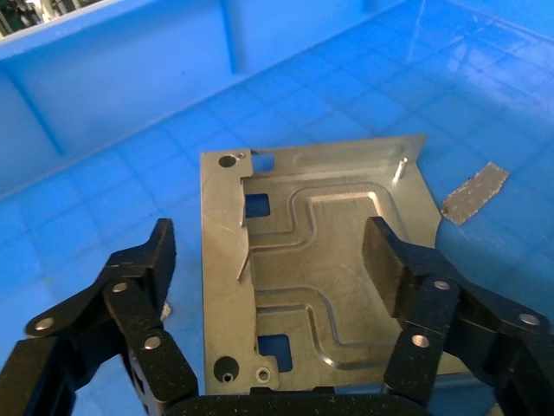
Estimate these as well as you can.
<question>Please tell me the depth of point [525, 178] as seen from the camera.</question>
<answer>27 centimetres.</answer>
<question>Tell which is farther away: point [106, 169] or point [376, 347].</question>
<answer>Point [106, 169], I'd say.</answer>
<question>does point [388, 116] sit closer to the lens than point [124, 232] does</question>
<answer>No.</answer>
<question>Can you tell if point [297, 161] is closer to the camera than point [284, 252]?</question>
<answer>No.</answer>
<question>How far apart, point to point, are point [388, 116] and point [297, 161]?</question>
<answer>10 centimetres</answer>
